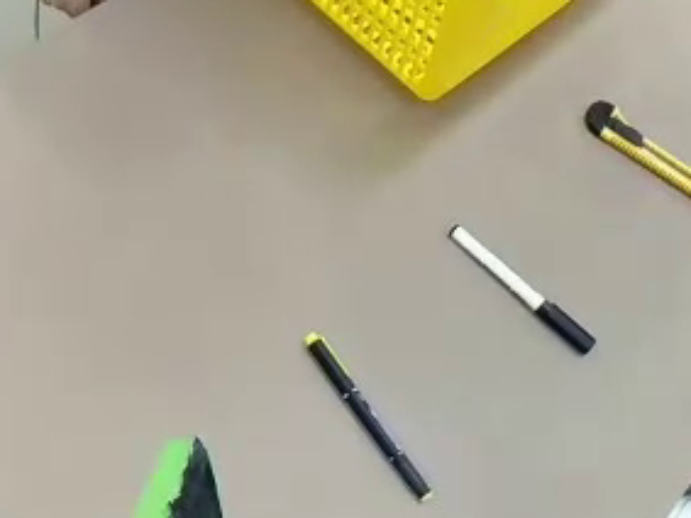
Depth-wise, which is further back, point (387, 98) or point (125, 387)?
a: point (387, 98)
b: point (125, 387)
a: point (387, 98)
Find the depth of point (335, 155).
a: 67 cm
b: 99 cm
a: 67 cm
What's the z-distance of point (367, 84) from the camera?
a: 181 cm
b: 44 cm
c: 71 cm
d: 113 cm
c: 71 cm
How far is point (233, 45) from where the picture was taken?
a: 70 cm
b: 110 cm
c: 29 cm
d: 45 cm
a: 70 cm
